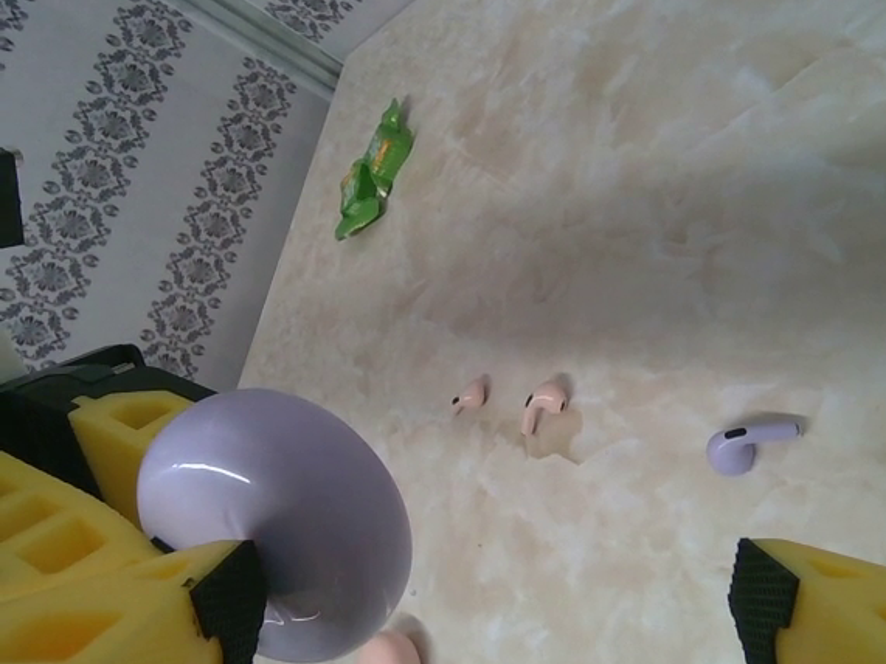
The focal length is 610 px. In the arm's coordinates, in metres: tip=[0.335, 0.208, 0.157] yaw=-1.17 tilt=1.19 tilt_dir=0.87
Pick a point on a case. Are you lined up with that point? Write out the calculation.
Case: at (280, 520)
Where the gripper would land if it went straight down: (870, 623)
Error right in the image ≈ -0.016 m
Error up in the image ≈ 0.006 m
Image right, in the arm's axes = (cos(yaw), sin(yaw)) = (cos(-1.17), sin(-1.17)) = (0.390, -0.921)
Image up, in the arm's axes = (-sin(yaw), cos(yaw)) = (0.921, 0.390)
Move = error right · image right + error up · image up = -0.016 · (0.390, -0.921) + 0.006 · (0.921, 0.390) = (-0.001, 0.017) m
Target = tip + move = (0.335, 0.208) + (-0.001, 0.017) = (0.334, 0.225) m
Distance to move = √((-0.001)² + 0.017²) = 0.017 m
Lined up (within 0.02 m)? 0.017 < 0.02, so yes
